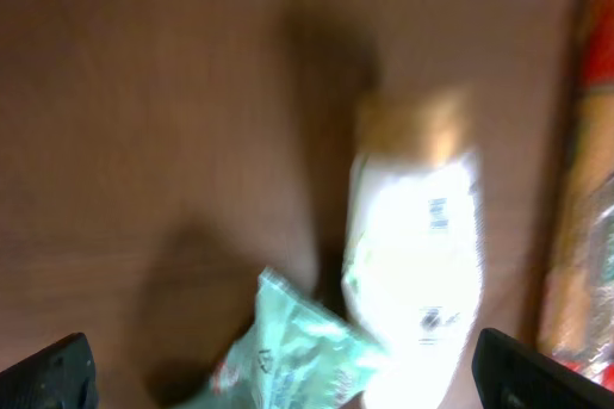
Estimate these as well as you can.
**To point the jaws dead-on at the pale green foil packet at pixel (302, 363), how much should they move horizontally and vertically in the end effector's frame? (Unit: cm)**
Go 0.8 centimeters to the right and 5.5 centimeters down.

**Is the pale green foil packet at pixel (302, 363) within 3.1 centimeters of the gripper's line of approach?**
No

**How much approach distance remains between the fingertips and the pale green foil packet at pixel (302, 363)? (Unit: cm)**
About 4.8 centimeters, forward only.

